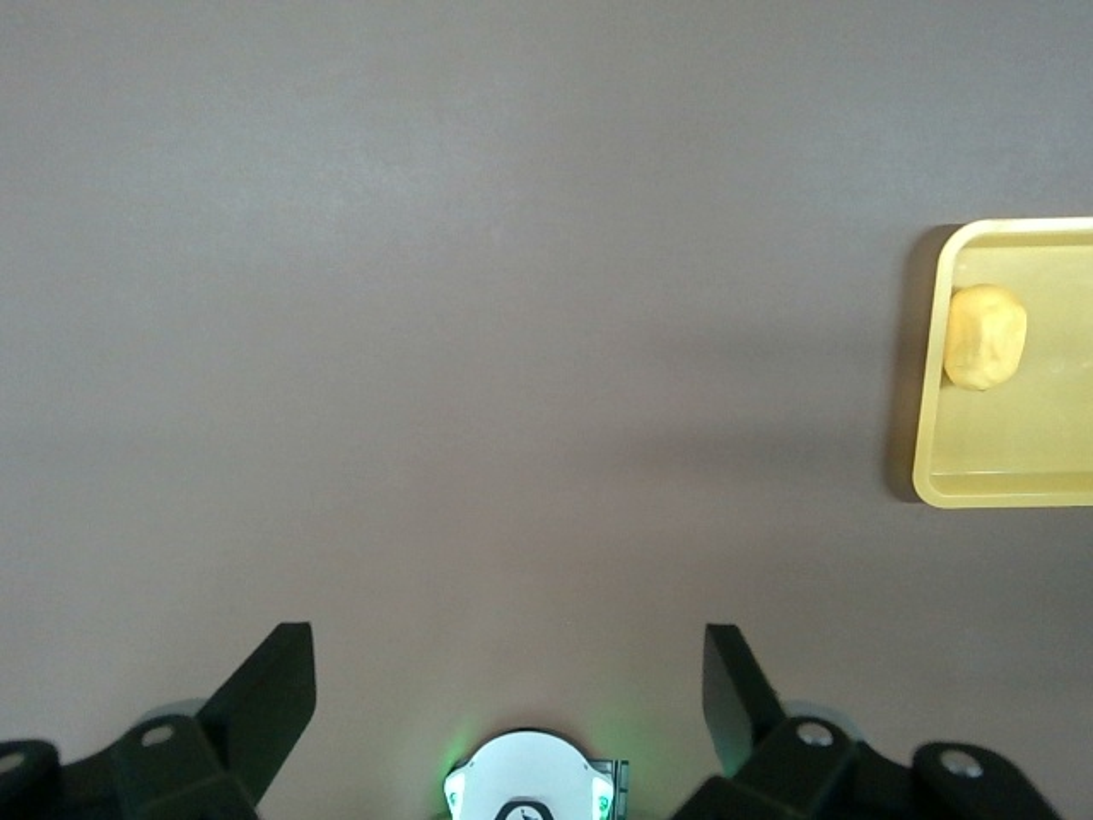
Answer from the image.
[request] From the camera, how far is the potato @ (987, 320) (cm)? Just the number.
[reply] 57
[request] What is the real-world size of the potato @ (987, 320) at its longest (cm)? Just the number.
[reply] 9
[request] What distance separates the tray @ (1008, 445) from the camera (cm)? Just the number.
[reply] 62
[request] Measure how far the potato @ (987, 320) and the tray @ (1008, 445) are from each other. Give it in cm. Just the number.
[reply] 14
